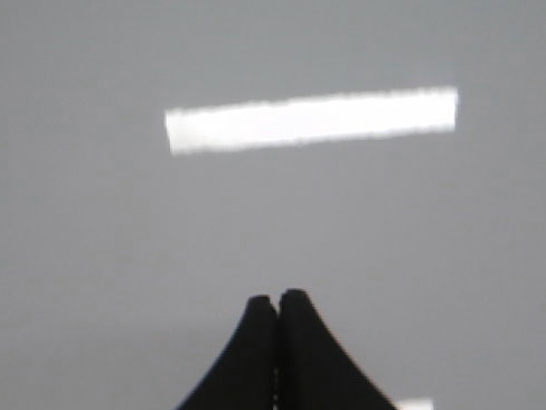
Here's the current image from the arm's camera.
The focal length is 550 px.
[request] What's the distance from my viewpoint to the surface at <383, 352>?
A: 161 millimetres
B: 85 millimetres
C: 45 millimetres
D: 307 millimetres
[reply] D
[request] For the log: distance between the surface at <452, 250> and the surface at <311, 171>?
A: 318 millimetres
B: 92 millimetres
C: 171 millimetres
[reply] B
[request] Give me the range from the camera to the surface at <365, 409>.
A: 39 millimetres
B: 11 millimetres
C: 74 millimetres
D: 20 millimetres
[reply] C
